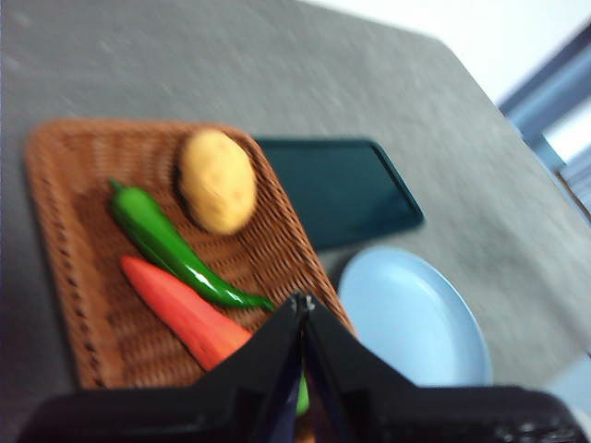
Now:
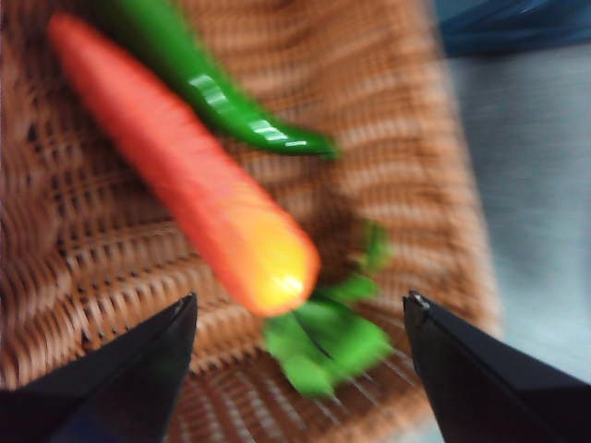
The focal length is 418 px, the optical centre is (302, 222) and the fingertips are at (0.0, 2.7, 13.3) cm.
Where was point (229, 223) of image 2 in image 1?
[226, 341]
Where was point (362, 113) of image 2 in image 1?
[283, 281]
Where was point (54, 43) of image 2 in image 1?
[123, 268]
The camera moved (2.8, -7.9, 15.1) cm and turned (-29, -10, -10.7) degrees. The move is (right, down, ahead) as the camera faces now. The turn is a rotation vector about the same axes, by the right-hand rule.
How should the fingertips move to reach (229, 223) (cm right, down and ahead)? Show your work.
In image 1: (226, 341)
Lens distortion: small
Without the rotation = (226, 341) rotated by (29, 10, 10.7) degrees = (301, 116)
Shift in y = 116 - 223 = -107 px
Pixels from centre = 116 - 222 = -106 px
Depth = (focal length * move down - pixels from centre * move ahead) / shift = (418 * (-7.9) - (-106) * 15.1) / (-107) = (-3302.2 - (-1600.6)) / (-107) = -1701.6 / (-107) = 15.9 cm
Right of the camera = (x - centre x) * depth / focal length = (229 - 302) * 15.9 / 418 = -2.8 cm
Down from the camera = (y - centre y) * depth / focal length = (223 - 222) * 15.9 / 418 = 0.0 cm
From the fingertips = (right, down, depth) - fingertips = (-2.8, 0.0, 15.9) - (0.0, 2.7, 13.3) = (-2.8, -2.7, 2.6) cm
Between the fingers? no
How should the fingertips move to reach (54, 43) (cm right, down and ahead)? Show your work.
In image 1: (123, 268)
Lens distortion: small
Without the rotation = (123, 268) rotated by (29, 10, 10.7) degrees = (208, 22)
Shift in x = 208 - 54 = 154 px
Pixels from centre = 208 - 302 = -94 px
Depth = (focal length * move right - pixels from centre * move ahead) / shift = (418 * 2.8 - (-94) * 15.1) / 154 = (1170.4 - (-1419.4)) / 154 = 2589.8 / 154 = 16.8 cm
Right of the camera = (x - centre x) * depth / focal length = (54 - 302) * 16.8 / 418 = -10.0 cm
Down from the camera = (y - centre y) * depth / focal length = (43 - 222) * 16.8 / 418 = -7.2 cm
From the fingertips = (right, down, depth) - fingertips = (-10.0, -7.2, 16.8) - (0.0, 2.7, 13.3) = (-10.0, -9.9, 3.5) cm
Between the fingers? no
